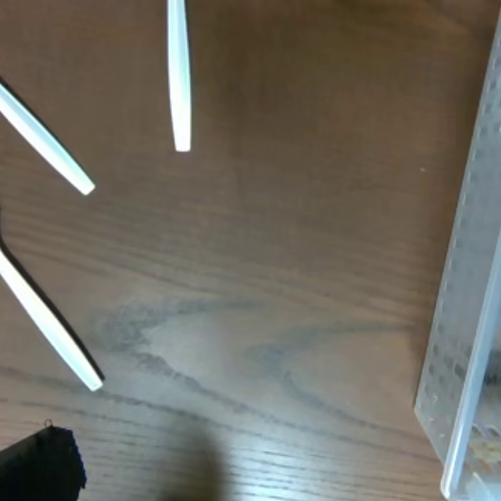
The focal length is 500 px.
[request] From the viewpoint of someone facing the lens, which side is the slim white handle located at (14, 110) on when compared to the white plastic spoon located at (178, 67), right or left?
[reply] right
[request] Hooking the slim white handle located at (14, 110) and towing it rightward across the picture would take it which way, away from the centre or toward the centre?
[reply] toward the centre
